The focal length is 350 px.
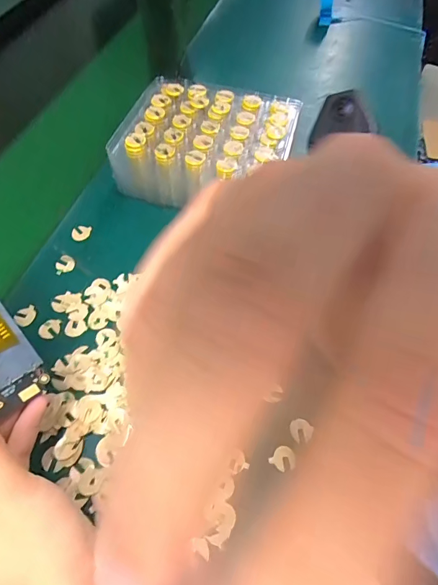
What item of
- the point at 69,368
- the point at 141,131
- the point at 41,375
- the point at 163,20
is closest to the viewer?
the point at 41,375

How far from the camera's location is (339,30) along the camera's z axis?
1.981 feet

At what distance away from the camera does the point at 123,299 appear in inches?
12.87

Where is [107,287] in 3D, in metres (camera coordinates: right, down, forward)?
(-0.105, -0.004, 0.331)

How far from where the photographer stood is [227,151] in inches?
13.68

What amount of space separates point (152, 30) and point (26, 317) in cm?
41.3

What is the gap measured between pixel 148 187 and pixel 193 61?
995mm

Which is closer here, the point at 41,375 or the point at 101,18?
the point at 41,375

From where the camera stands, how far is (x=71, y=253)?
356mm

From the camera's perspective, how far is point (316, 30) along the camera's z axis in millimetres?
603

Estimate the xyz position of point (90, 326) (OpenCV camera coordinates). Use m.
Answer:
(-0.115, 0.030, 0.314)

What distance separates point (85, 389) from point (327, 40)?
2.174 ft

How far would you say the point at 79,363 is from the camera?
0.292 meters

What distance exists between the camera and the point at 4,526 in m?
0.151

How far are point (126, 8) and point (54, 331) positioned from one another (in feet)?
1.420

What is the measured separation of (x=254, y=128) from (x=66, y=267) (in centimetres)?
23.6

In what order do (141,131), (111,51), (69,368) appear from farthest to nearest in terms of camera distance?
(111,51), (141,131), (69,368)

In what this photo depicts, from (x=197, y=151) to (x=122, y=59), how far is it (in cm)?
31.5

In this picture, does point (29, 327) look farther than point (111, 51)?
No

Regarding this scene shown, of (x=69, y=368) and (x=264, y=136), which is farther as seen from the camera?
(x=264, y=136)

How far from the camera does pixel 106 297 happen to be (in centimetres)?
32.6

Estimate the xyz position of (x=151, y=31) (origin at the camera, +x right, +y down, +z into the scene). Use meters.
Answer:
(-0.091, -0.351, 0.476)

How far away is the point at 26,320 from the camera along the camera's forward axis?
0.313 m
